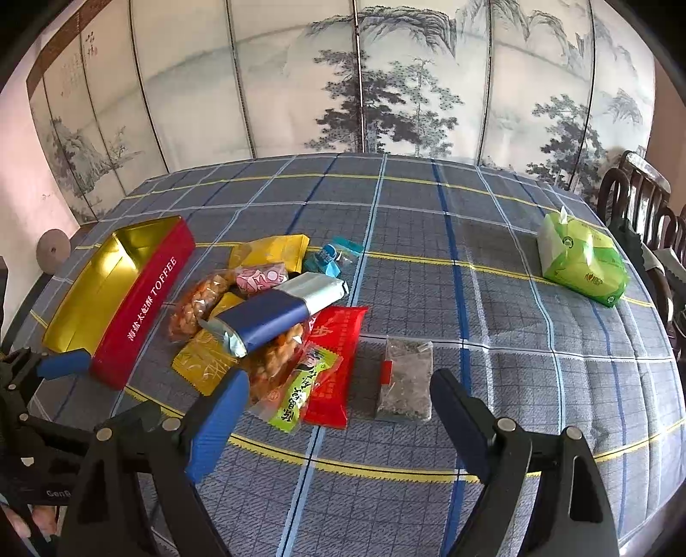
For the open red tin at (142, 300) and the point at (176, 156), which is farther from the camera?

The point at (176, 156).

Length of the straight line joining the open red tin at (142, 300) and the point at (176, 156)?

1173 mm.

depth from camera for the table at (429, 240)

303 mm.

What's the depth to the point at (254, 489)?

141 mm.

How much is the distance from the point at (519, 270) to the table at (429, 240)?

121 mm.

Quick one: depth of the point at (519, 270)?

262 mm.

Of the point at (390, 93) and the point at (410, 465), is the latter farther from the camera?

No.

